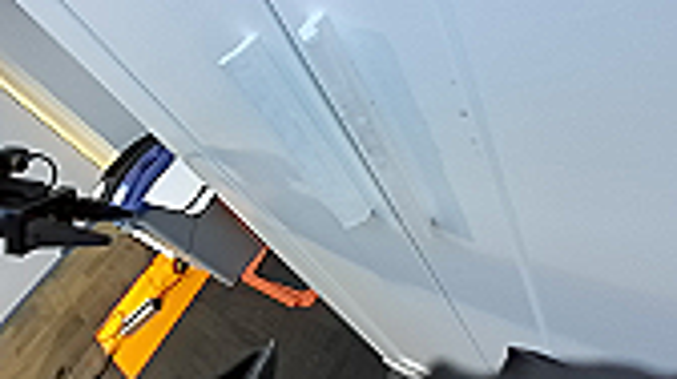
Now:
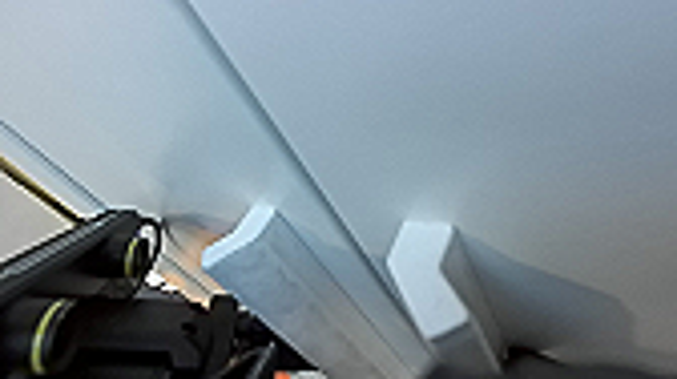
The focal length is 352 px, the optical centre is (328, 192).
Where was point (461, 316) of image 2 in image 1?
[311, 36]
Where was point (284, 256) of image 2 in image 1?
[255, 64]
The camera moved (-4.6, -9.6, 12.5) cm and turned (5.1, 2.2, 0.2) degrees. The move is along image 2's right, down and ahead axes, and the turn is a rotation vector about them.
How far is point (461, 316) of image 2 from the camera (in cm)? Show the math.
In image 1: (311, 36)
Lens distortion: small
With the camera's turn undone = (311, 36) rotated by (-5.1, -2.2, -0.2) degrees = (298, 72)
Disparity in y = 72 - 316 = -244 px
Pixels from centre = 72 - 192 = -120 px
Depth = (focal length · move down - pixels from centre · move ahead) / disparity = (352 · (-9.6) - (-120) · 12.5) / (-244) = (-3379.2 - (-1500)) / (-244) = -1879.2 / (-244) = 7.7 cm
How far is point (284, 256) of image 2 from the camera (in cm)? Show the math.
In image 1: (255, 64)
Lens distortion: small
With the camera's turn undone = (255, 64) rotated by (-5.1, -2.2, -0.2) degrees = (243, 98)
Disparity in y = 98 - 256 = -158 px
Pixels from centre = 98 - 192 = -94 px
Depth = (focal length · move down - pixels from centre · move ahead) / disparity = (352 · (-9.6) - (-94) · 12.5) / (-158) = (-3379.2 - (-1175)) / (-158) = -2204.2 / (-158) = 14.0 cm
